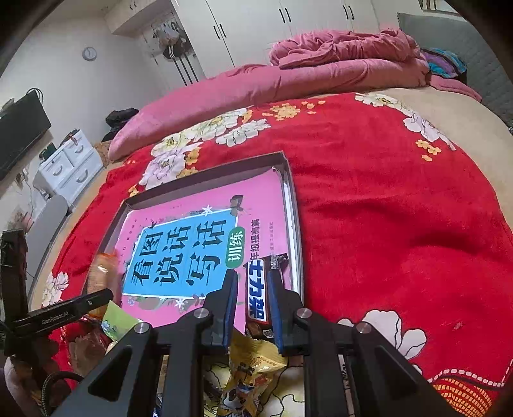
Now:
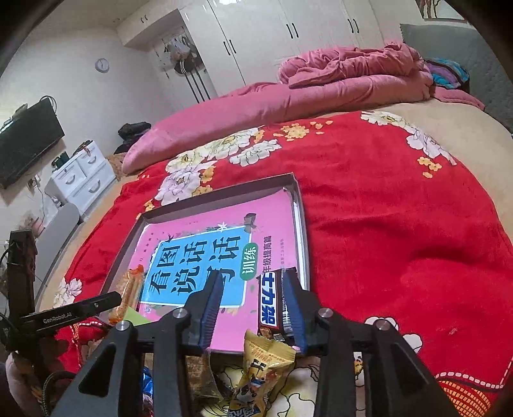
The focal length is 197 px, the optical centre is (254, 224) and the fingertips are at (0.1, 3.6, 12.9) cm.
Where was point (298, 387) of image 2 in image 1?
[292, 387]
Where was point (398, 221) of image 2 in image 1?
[397, 204]
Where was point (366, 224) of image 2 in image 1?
[364, 206]
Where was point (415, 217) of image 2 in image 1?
[414, 200]
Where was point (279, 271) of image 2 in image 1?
[268, 258]
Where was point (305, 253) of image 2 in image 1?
[297, 237]
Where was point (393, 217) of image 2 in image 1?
[391, 200]
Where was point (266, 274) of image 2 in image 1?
[254, 261]
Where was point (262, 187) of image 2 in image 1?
[249, 166]
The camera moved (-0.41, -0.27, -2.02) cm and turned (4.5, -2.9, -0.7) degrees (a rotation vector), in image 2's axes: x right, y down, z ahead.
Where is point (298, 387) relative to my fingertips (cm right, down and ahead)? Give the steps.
In image 1: (292, 387)
Lens distortion: noticeable, but triangulation still works here
With the camera's turn undone = (292, 387) rotated by (-4.5, 2.9, 0.7) degrees = (303, 418)
Shift in y = 418 - 387 = 31 px
Pixels from centre = 418 - 224 = 194 px
Depth = (focal length * move down - pixels from centre * move ahead) / shift = (197 * (-0.27) - 194 * (-2.02)) / 31 = (-53.19 - (-391.88)) / 31 = 338.69 / 31 = 10.9 cm
Right of the camera: about 3.4 cm
Down from the camera: about 12.4 cm
From the fingertips = (right, down, depth) - fingertips = (3.4, 12.4, 10.9) - (0.1, 3.6, 12.9) = (3.3, 8.8, -2.0) cm
Is that point where the fingertips would close? no
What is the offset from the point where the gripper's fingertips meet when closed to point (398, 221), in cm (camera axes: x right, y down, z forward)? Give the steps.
In image 1: (397, 204)
Lens distortion: noticeable, but triangulation still works here
With the camera's turn undone = (397, 204) rotated by (-4.5, 2.9, 0.7) degrees = (412, 221)
Shift in x = 412 - 398 = 14 px
Pixels from centre = 412 - 254 = 158 px
Depth = (focal length * move right - pixels from centre * move ahead) / shift = (197 * (-0.41) - 158 * (-2.02)) / 14 = (-80.77 - (-319.16)) / 14 = 238.39 / 14 = 17.0 cm
Right of the camera: about 15.5 cm
Down from the camera: about -0.3 cm
From the fingertips = (right, down, depth) - fingertips = (15.5, -0.3, 17.0) - (0.1, 3.6, 12.9) = (15.4, -3.9, 4.1) cm
Is that point where the fingertips would close? no
